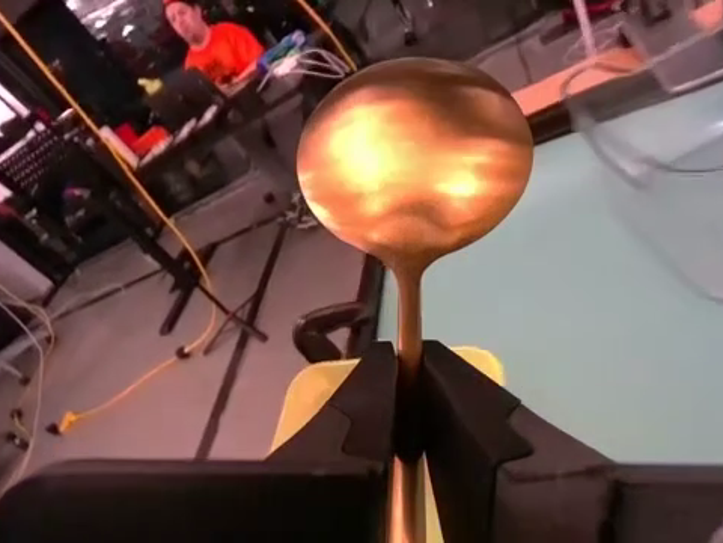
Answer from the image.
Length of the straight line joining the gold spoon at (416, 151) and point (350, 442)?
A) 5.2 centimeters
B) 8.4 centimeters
A) 5.2 centimeters
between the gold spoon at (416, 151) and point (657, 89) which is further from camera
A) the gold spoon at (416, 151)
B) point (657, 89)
B) point (657, 89)
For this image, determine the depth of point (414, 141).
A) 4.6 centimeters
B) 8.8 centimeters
B) 8.8 centimeters
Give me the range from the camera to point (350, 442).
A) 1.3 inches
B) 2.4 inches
B) 2.4 inches
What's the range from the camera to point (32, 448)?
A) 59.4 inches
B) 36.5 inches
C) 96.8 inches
C) 96.8 inches
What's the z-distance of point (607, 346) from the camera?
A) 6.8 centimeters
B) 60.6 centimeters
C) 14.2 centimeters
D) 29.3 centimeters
D) 29.3 centimeters
